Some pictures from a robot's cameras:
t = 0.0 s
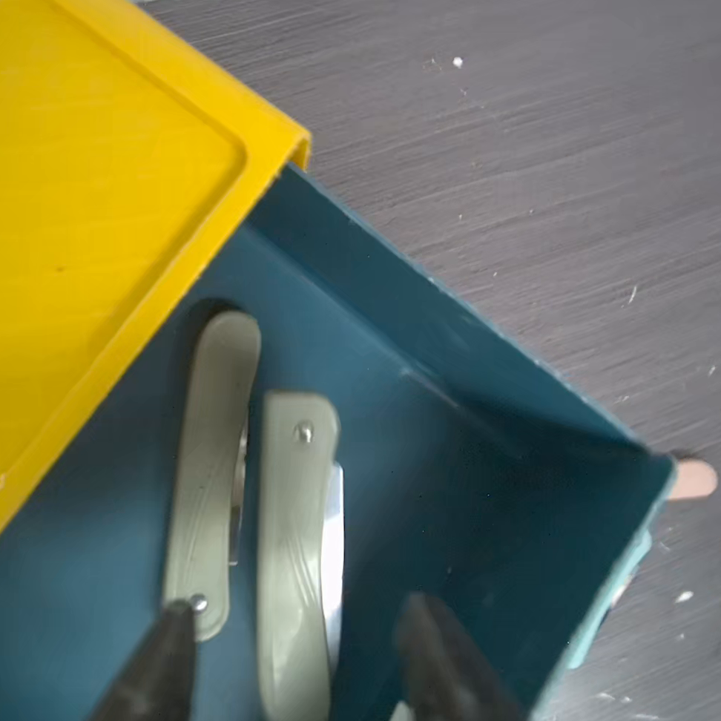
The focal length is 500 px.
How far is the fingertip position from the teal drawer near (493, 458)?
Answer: 4.4 inches
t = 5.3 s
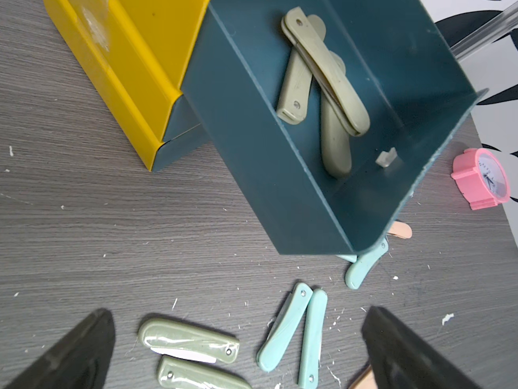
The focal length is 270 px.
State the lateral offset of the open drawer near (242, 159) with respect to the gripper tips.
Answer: right 0.2 inches
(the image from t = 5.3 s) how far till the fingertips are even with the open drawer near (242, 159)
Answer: 2.7 inches
